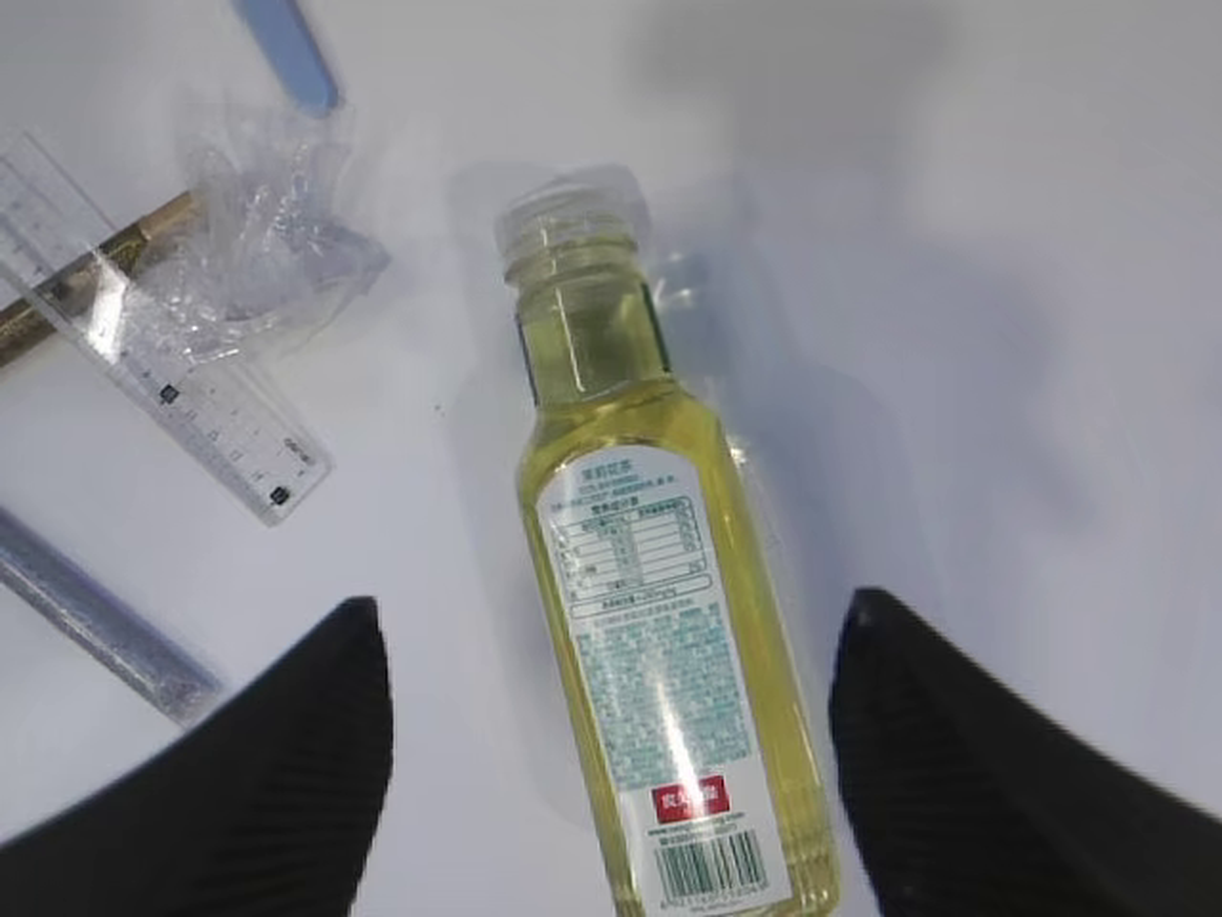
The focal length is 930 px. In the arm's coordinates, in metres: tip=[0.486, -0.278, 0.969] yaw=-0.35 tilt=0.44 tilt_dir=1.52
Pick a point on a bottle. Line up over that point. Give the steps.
Bottle: pixel (676, 669)
Where the gripper would land: (660, 519)
Gap right in the image ≈ 0.004 m
Gap up in the image ≈ -0.036 m
Image right, in the arm's axes = (cos(yaw), sin(yaw)) = (cos(-0.35), sin(-0.35)) = (0.939, -0.343)
Image up, in the arm's axes = (-sin(yaw), cos(yaw)) = (0.343, 0.939)
Move = gap right × image right + gap up × image up = 0.004 × (0.939, -0.343) + (-0.036) × (0.343, 0.939) = (-0.009, -0.035) m
Target = tip + move = (0.486, -0.278) + (-0.009, -0.035) = (0.477, -0.313) m
Length of the move = √((-0.009)² + (-0.035)²) = 0.036 m
Lined up already (within 0.02 m)? 0.036 ≥ 0.02, so no
